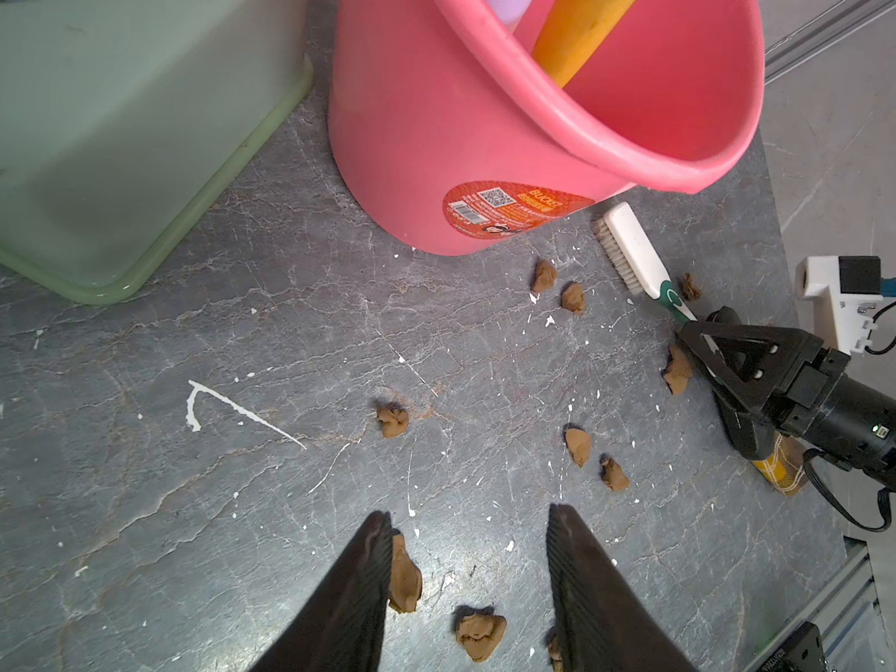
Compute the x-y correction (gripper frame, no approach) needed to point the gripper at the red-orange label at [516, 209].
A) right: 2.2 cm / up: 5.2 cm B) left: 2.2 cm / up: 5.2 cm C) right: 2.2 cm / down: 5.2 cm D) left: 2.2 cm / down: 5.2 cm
A
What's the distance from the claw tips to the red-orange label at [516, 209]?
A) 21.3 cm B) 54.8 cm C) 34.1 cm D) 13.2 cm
D
